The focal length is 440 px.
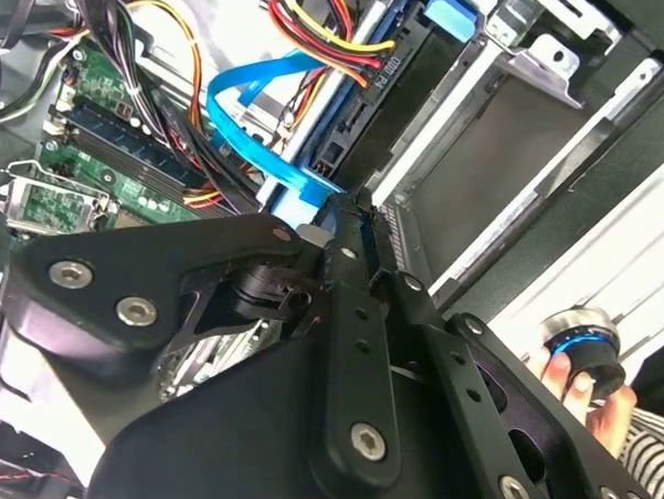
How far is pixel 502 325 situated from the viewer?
0.40m

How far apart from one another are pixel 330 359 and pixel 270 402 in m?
0.01

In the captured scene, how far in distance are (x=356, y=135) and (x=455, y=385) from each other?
0.11 m

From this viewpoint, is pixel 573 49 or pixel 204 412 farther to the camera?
pixel 573 49

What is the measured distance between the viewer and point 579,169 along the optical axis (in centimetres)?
14.8

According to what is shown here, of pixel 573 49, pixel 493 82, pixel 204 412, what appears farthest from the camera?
pixel 493 82

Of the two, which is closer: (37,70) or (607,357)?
(37,70)

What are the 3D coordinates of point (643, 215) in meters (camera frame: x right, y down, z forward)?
(0.242, -0.027, 0.342)

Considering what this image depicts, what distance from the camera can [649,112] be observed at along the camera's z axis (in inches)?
5.36

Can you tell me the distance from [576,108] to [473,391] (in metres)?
0.14

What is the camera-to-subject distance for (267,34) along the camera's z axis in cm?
28.5

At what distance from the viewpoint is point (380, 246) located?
139mm

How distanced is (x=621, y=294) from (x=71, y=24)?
45.7 centimetres

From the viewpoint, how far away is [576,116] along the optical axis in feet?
0.56

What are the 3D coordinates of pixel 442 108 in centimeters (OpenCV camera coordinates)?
(3.9, -5.0, 15.7)

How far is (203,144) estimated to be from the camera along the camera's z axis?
0.819ft

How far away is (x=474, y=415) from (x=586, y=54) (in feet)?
0.40

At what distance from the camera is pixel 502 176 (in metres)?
0.22

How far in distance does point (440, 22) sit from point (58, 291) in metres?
0.13

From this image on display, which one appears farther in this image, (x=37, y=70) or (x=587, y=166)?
(x=37, y=70)

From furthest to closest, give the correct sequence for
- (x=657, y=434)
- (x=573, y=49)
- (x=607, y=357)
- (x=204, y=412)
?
(x=657, y=434) > (x=607, y=357) > (x=573, y=49) > (x=204, y=412)

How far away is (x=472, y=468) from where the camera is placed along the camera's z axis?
6.7 cm

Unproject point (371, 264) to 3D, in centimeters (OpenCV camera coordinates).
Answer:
(1.2, 0.5, 13.3)
